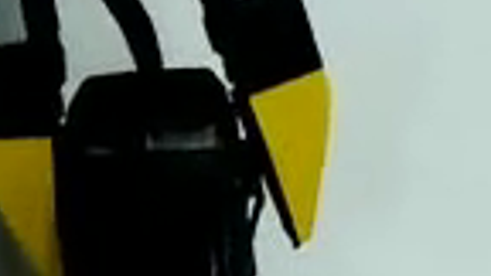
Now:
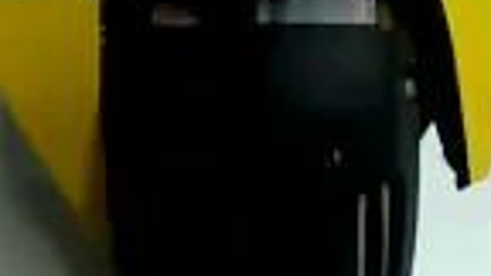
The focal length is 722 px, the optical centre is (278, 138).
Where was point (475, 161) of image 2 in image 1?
[300, 230]
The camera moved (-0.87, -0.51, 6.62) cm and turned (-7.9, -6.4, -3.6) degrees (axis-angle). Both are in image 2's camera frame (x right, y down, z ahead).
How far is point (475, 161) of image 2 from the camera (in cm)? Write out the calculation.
Match in image 1: (300, 230)
Lens distortion: too large to triangulate
Depth ~ 12.5 cm
